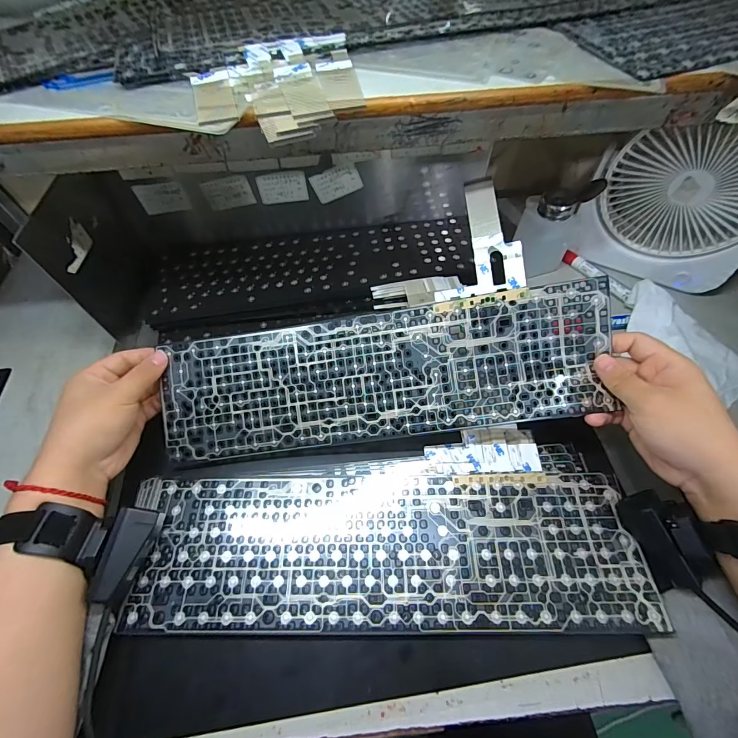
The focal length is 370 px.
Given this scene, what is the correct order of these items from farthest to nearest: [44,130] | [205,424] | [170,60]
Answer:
[205,424] → [170,60] → [44,130]

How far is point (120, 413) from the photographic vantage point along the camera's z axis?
0.33 m

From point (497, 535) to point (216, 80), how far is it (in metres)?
0.42

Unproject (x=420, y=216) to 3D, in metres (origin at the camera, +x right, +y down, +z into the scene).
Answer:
(0.076, -0.223, 0.538)

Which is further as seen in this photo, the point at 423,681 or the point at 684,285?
the point at 684,285

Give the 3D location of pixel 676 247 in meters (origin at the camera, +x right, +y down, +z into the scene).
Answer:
(0.378, -0.150, 0.453)

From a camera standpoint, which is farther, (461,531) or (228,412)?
(228,412)

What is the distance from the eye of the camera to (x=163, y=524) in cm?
33.1

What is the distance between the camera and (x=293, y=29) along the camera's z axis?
12.22 inches

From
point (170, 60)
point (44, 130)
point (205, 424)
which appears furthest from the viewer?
point (205, 424)

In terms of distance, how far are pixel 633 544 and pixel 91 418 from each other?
0.47m

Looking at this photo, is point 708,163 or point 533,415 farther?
point 708,163

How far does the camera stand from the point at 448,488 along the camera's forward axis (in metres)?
0.34

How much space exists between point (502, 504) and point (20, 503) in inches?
15.29

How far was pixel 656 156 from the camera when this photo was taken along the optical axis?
40.0cm

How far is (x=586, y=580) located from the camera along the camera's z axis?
0.982 ft

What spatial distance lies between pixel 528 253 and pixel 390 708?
1.618 feet

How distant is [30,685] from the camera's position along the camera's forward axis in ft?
0.80

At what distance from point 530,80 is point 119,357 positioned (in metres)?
0.42

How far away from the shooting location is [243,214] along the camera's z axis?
53.4cm

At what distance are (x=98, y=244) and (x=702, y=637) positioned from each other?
2.210ft

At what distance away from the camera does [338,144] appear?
0.922 ft

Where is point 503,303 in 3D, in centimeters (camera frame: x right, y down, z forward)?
(12.4, -6.1, 33.9)
